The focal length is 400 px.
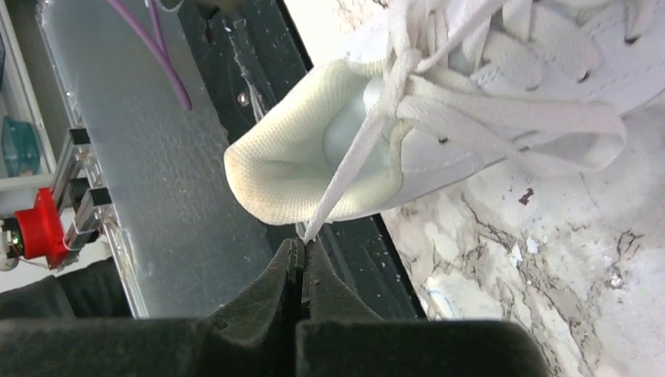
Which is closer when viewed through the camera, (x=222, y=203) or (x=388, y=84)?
(x=388, y=84)

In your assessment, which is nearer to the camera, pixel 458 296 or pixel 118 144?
pixel 458 296

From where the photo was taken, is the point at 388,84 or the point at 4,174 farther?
the point at 4,174

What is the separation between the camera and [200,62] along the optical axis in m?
0.393

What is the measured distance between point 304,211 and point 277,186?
0.73 inches

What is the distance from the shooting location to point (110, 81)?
56.9cm

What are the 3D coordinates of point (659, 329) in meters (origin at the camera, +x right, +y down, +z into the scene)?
(0.146, 0.063, 0.179)

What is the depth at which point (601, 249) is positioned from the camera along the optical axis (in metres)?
0.189

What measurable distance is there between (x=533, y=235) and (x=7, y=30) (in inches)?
95.03

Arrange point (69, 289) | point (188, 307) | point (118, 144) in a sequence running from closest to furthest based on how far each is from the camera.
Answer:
point (188, 307) → point (118, 144) → point (69, 289)

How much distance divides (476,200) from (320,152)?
0.093 metres

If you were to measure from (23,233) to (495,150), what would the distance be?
98.1 cm

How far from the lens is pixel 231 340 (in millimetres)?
42

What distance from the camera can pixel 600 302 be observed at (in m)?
0.193

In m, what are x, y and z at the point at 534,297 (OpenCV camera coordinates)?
(0.108, 0.058, 0.214)

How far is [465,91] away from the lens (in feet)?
0.374

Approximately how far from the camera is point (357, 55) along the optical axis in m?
0.136

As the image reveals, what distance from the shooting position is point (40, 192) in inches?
33.33

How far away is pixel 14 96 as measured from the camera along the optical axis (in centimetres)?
186.8

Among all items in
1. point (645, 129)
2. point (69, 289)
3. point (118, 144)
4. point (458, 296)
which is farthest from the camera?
point (69, 289)

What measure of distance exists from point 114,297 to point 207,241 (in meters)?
0.537

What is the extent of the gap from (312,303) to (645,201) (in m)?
0.168

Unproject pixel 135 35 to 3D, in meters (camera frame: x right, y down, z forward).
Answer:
(-0.247, -0.192, 0.489)
